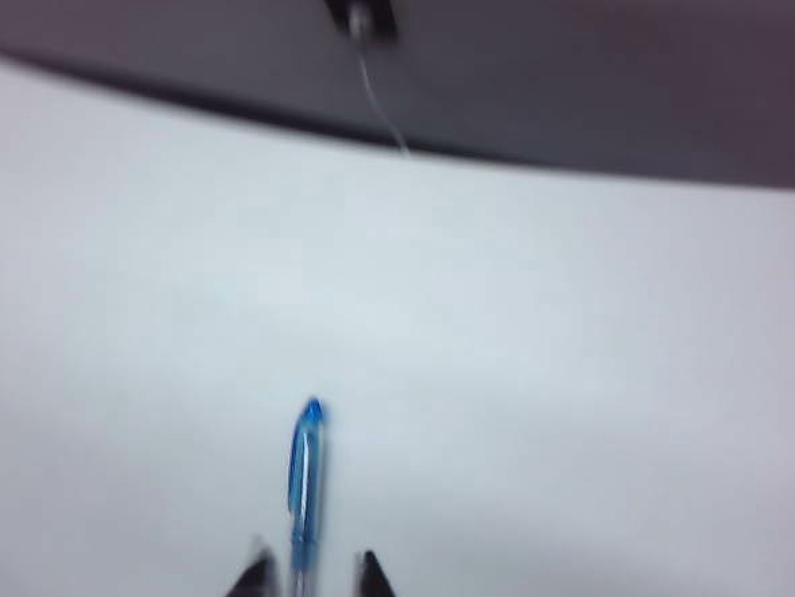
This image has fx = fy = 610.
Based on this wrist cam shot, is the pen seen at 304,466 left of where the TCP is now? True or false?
true
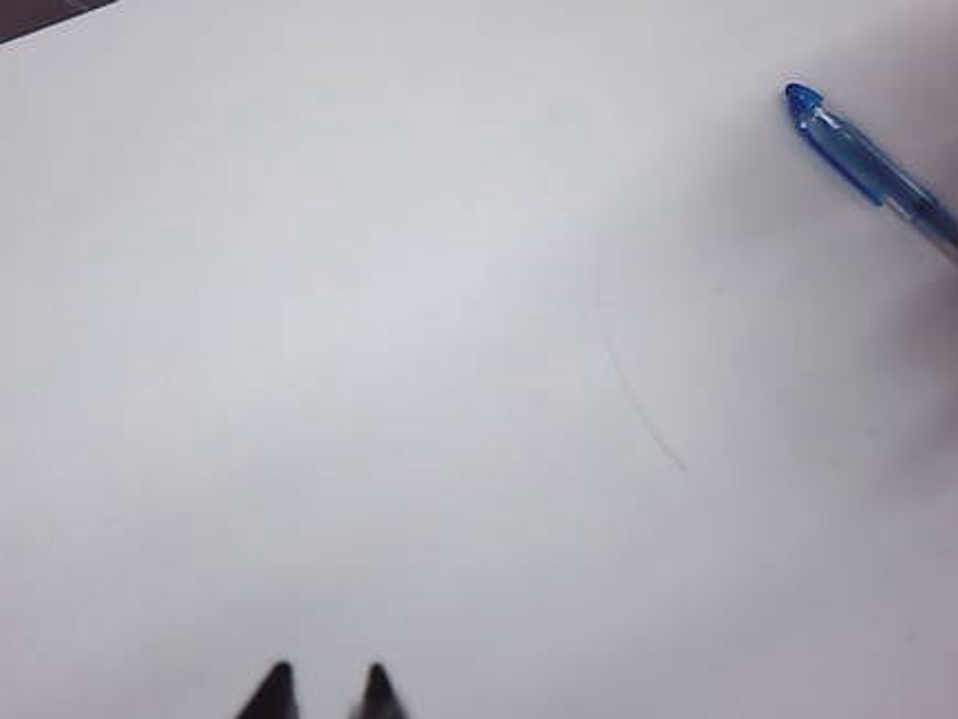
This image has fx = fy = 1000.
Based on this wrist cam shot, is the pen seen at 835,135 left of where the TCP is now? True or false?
false
